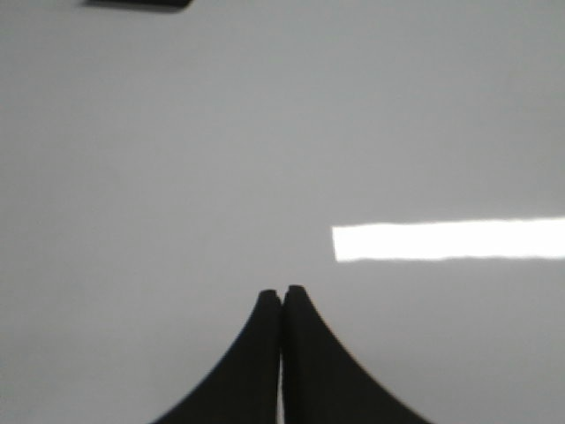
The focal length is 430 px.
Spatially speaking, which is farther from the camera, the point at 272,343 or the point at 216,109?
the point at 216,109

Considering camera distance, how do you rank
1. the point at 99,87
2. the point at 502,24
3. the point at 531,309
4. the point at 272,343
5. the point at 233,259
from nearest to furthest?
the point at 272,343
the point at 531,309
the point at 233,259
the point at 502,24
the point at 99,87

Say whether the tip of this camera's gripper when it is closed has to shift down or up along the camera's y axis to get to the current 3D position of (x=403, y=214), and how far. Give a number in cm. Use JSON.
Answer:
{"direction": "up", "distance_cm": 2.6}

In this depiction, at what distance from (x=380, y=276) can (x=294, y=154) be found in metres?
0.094

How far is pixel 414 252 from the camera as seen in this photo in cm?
21.9

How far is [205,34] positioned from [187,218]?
0.576ft

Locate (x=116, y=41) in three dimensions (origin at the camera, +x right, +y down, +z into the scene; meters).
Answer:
(-0.147, -0.139, 0.376)

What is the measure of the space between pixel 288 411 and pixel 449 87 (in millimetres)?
225

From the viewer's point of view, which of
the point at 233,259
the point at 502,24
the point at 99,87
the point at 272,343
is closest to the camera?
the point at 272,343

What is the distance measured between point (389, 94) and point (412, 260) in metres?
0.113

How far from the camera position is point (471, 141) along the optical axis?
24.0cm

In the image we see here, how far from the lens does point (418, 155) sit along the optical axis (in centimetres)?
24.4

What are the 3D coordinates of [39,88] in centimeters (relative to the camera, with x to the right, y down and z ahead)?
(-20.6, -9.5, 36.3)

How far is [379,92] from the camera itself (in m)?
0.275

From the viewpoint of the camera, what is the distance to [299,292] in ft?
0.360

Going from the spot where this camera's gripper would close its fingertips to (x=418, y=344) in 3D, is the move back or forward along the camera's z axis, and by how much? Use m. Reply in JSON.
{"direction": "forward", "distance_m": 0.083}

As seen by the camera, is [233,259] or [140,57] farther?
[140,57]

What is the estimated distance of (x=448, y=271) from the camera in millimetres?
206

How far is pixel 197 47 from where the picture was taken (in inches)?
13.56

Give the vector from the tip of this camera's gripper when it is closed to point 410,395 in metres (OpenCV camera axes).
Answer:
(0.054, 0.052, 0.073)

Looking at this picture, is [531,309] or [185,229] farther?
[185,229]

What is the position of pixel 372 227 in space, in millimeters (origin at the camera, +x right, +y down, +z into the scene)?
(46, 13, 230)

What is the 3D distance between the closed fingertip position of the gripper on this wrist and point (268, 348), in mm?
33

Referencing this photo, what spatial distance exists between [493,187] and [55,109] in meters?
0.317

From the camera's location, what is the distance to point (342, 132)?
26.5 cm

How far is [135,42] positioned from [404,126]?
24.4cm

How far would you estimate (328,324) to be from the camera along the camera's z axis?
208mm
